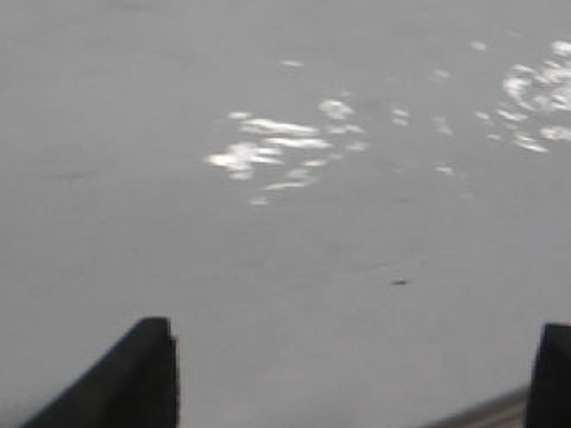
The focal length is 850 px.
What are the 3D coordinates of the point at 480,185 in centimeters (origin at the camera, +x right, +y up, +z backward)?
(4.9, 0.7, -21.0)

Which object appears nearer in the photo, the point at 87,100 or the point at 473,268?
the point at 87,100

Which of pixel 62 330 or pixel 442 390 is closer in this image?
pixel 62 330

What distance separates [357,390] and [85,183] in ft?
0.266

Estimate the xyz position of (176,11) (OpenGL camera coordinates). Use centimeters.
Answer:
(-2.3, 4.3, -18.0)

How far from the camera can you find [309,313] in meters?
0.200

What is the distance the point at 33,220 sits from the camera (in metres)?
0.177

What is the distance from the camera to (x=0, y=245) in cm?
17.6

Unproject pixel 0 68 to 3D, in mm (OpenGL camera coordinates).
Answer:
(-55, 29, -171)

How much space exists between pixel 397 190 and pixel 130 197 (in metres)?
0.062

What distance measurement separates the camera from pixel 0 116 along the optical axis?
0.172 m

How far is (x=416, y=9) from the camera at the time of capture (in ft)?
0.644

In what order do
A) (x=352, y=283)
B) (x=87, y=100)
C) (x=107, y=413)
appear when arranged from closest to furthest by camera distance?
(x=107, y=413) → (x=87, y=100) → (x=352, y=283)

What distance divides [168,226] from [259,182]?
0.022 metres

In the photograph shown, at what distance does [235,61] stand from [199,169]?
0.025 metres

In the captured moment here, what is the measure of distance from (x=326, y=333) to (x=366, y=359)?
13 millimetres

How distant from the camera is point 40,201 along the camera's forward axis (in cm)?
17.7

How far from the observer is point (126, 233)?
0.184m

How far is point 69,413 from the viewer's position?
9.0 centimetres

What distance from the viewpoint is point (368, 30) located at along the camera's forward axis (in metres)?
0.193

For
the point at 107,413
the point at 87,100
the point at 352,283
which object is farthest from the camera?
the point at 352,283

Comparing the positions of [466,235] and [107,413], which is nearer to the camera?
[107,413]

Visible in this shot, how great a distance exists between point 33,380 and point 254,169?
0.062 metres
